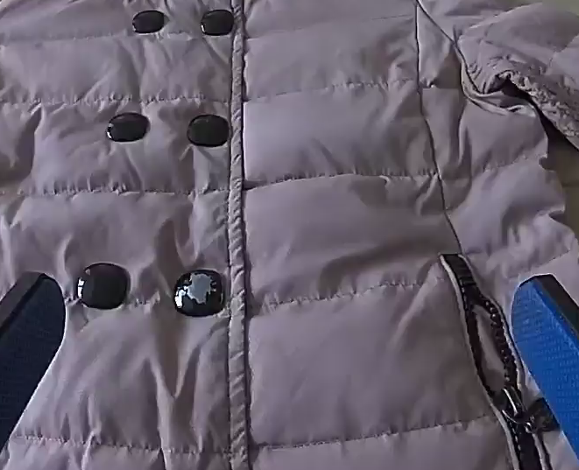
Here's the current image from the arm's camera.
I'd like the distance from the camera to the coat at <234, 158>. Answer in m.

0.23

